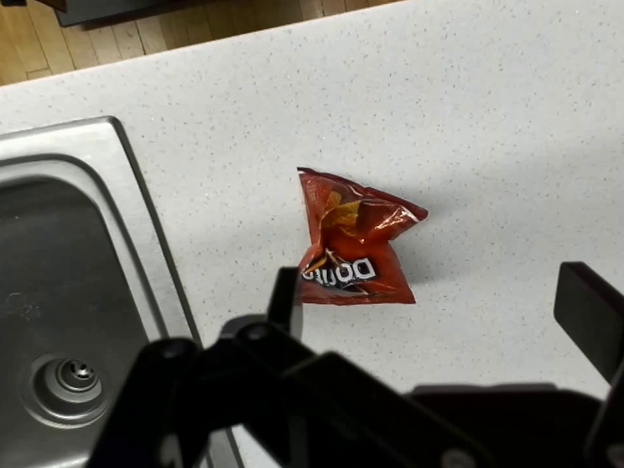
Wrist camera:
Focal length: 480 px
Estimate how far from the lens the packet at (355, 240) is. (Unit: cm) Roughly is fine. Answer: It's roughly 43 centimetres from the lens.
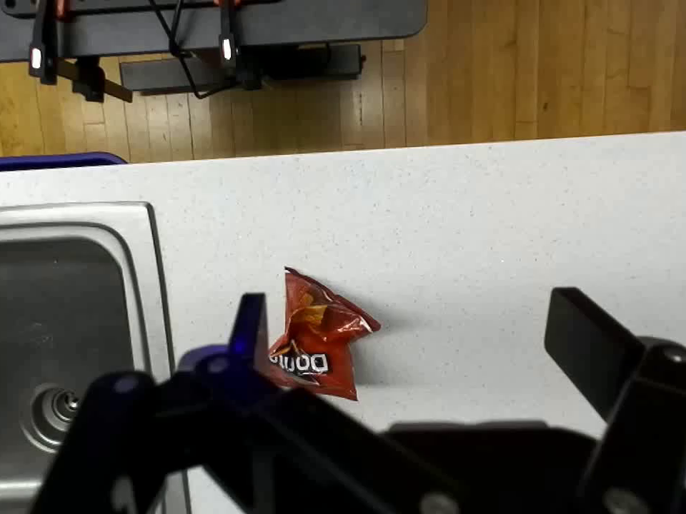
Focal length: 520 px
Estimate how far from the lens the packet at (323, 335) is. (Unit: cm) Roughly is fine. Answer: It's roughly 56 centimetres from the lens.
